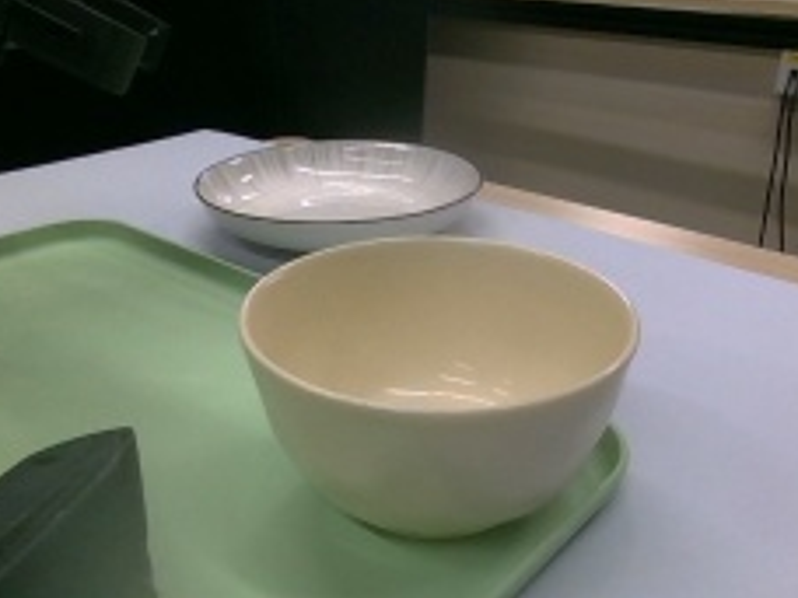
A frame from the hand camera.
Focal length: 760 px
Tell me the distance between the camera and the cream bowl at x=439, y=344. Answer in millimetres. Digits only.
293
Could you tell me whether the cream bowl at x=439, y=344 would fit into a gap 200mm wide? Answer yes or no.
yes
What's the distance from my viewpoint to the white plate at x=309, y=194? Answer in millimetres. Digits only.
531
